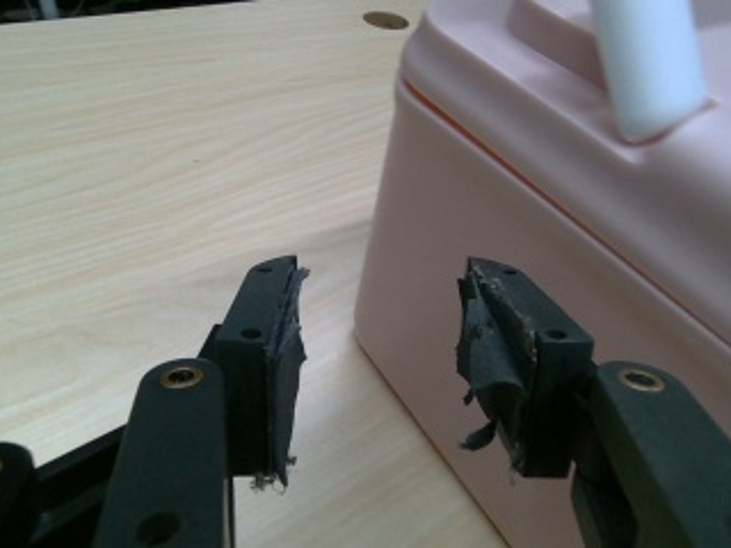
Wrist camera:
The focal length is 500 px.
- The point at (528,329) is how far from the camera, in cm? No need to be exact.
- ~8 centimetres
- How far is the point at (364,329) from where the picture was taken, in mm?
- ~221 millimetres
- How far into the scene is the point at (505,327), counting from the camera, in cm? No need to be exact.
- ~9 centimetres
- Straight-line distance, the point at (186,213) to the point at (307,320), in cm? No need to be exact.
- ~10 centimetres
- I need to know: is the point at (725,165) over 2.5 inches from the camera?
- yep
